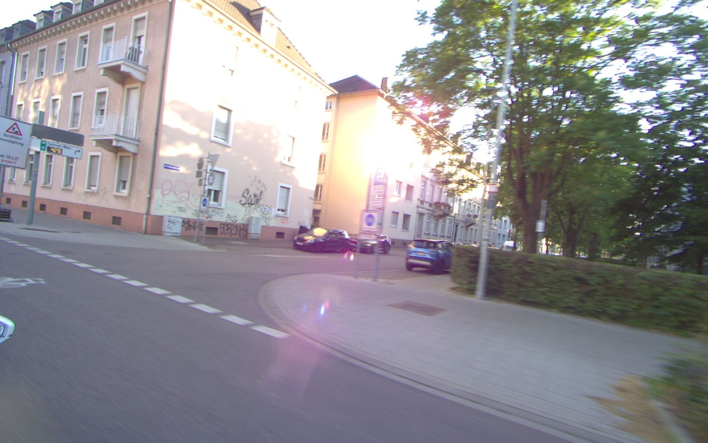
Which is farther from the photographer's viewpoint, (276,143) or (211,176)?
(276,143)

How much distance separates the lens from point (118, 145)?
17.2 metres

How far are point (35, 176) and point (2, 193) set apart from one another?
5437 mm

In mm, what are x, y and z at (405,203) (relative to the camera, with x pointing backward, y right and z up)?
(-37722, 5196, 2789)

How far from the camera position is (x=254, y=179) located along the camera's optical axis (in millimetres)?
22256

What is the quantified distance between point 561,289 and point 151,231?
16707 mm

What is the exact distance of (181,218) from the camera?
58.7ft

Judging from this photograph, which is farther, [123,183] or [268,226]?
[268,226]

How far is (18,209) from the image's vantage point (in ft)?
81.0

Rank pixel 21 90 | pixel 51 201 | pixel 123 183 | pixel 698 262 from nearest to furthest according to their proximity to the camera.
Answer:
pixel 698 262 → pixel 123 183 → pixel 51 201 → pixel 21 90

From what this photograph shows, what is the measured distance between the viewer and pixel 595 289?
8.48 meters

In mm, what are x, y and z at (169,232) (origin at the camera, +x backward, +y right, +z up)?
(-17374, -8901, -44)

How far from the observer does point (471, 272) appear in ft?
34.6

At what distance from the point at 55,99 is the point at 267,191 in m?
14.1

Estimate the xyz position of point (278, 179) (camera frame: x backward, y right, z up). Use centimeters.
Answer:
(-2407, -510, 330)

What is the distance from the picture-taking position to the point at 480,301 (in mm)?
9319

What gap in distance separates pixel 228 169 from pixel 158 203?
4454 mm

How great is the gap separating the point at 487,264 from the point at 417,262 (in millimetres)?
7287

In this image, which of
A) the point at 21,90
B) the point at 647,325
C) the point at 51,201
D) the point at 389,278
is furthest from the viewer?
the point at 21,90

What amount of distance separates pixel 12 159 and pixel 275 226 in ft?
42.7

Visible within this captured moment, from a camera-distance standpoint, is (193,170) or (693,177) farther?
(193,170)

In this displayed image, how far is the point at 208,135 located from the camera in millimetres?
19154

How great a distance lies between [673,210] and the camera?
48.7ft
